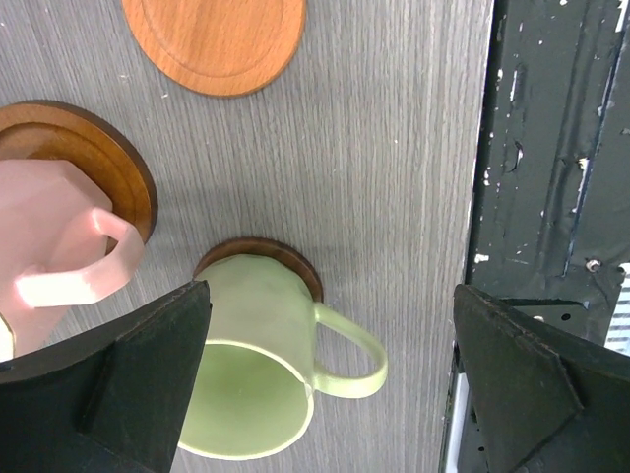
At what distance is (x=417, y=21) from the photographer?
0.697 feet

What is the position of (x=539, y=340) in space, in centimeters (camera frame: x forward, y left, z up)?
(8.8, -4.8, -2.2)

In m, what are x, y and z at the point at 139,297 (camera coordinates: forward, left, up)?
(0.308, 0.124, -0.043)

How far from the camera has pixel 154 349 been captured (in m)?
0.105

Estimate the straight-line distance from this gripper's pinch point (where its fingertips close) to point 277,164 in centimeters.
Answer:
12.5

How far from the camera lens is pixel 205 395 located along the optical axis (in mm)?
256

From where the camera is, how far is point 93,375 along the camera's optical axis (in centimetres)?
8.0

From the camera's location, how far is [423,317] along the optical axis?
30.2cm

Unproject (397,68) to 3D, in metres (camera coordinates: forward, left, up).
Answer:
(0.224, -0.044, 0.089)

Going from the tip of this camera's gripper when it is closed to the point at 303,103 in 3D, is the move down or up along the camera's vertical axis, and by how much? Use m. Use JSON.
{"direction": "up", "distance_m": 0.092}

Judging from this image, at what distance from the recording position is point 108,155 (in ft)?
0.808

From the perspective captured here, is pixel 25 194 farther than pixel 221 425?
No

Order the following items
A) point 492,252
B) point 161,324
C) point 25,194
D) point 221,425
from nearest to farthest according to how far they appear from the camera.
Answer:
point 161,324
point 25,194
point 221,425
point 492,252

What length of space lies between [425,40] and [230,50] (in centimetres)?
10.0

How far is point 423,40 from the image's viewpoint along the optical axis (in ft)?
0.710

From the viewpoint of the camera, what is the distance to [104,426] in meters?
0.084

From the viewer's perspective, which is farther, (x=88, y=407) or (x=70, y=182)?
(x=70, y=182)

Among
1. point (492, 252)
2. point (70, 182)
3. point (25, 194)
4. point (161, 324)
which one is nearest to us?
point (161, 324)

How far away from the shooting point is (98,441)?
0.268 ft

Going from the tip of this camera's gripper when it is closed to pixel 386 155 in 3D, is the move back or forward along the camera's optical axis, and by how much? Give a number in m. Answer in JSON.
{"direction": "forward", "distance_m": 0.097}

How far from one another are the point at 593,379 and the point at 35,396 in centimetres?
8.7

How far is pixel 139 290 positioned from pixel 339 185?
0.527 ft

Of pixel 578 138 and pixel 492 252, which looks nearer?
pixel 578 138

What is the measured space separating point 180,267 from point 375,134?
0.157 m

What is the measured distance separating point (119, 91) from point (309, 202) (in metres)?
0.123

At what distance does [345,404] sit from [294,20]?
283mm

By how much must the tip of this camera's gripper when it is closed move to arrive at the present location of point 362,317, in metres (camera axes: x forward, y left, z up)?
(0.155, -0.029, -0.039)
